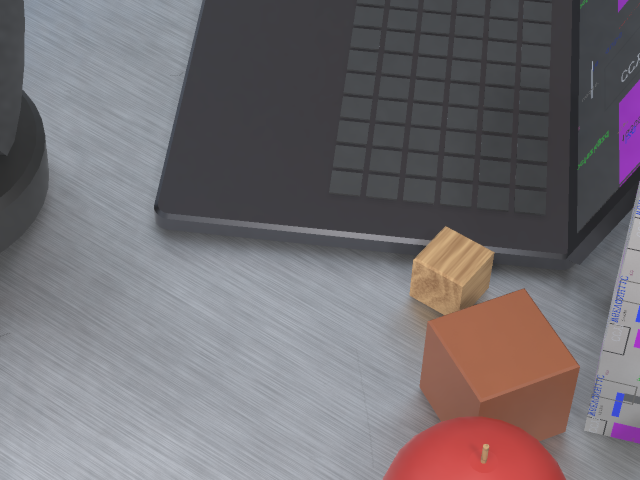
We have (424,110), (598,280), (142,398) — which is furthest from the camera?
(424,110)

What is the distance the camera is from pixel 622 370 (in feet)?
2.63

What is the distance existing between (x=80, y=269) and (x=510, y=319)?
0.22m

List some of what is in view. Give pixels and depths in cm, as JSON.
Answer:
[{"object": "cube", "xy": [451, 272], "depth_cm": 86.5}]

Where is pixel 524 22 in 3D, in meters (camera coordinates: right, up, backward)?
(0.116, 0.123, -1.016)

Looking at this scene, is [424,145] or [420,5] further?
[420,5]

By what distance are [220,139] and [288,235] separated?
2.88 inches

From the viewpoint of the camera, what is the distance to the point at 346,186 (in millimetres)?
923

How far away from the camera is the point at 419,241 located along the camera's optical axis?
2.957 ft

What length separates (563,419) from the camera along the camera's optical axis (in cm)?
82.8

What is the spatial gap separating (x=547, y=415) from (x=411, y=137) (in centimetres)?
19.5

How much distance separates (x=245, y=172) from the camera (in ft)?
3.05

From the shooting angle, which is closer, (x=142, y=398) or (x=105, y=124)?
(x=142, y=398)

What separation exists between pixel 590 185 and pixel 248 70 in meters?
0.20

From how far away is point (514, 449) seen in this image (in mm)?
739

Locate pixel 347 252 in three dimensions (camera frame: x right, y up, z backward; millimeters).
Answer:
(14, -6, -910)

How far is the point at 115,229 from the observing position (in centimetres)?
91.5

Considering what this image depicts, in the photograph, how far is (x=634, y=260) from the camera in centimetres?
74.9
